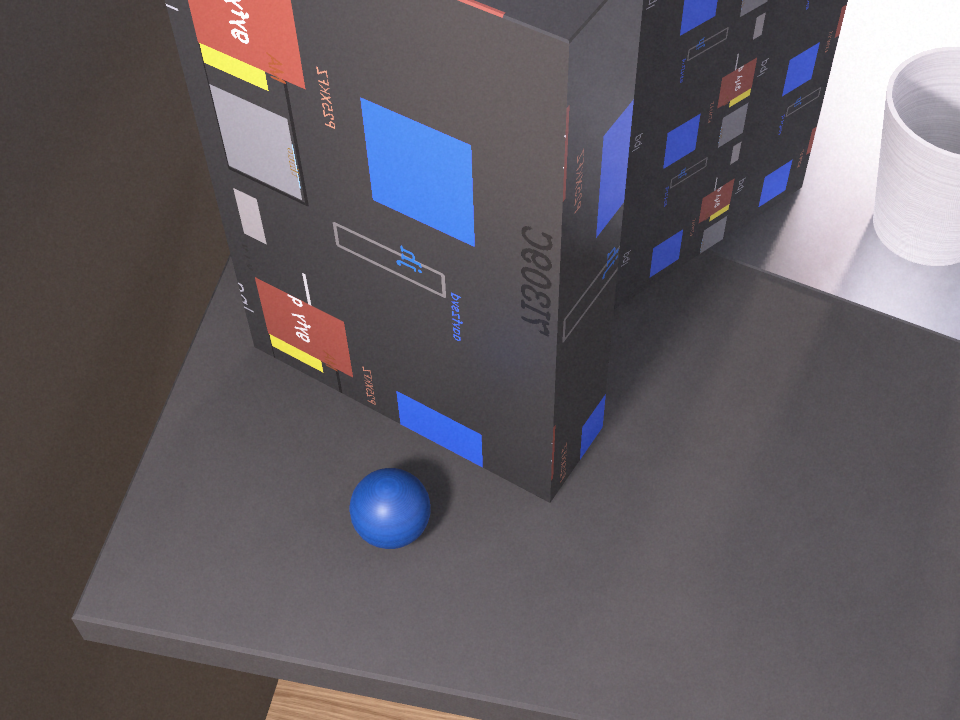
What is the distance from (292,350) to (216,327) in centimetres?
6.0

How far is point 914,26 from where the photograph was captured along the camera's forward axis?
0.890 meters

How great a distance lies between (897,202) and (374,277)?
1.016 feet

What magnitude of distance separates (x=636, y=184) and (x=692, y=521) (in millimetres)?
173

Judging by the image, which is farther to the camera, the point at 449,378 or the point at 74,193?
the point at 74,193

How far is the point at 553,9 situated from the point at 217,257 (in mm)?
675

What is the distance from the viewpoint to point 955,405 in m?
0.709

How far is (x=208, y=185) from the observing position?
1035 mm

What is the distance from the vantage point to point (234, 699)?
4.357 feet

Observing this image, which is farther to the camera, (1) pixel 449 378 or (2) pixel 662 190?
(2) pixel 662 190

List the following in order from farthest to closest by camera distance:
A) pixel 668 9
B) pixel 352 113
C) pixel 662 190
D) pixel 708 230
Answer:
1. pixel 708 230
2. pixel 662 190
3. pixel 668 9
4. pixel 352 113

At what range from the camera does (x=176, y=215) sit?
98.1 cm

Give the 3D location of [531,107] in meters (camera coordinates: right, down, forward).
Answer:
(0.018, -0.090, 0.472)

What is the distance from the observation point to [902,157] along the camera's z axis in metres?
0.710

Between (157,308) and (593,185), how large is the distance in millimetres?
532

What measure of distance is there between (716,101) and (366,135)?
0.216m

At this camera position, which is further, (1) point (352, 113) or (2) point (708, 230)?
(2) point (708, 230)

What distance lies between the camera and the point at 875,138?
0.828 m

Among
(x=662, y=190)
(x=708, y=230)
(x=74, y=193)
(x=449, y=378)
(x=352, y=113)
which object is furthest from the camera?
(x=74, y=193)

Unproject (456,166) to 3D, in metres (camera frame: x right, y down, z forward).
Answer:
(-0.009, -0.076, 0.521)

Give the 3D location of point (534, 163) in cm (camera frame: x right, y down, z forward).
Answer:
(2.0, -7.3, 49.3)

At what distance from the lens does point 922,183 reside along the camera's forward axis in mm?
710

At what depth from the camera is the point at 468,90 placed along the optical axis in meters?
0.485
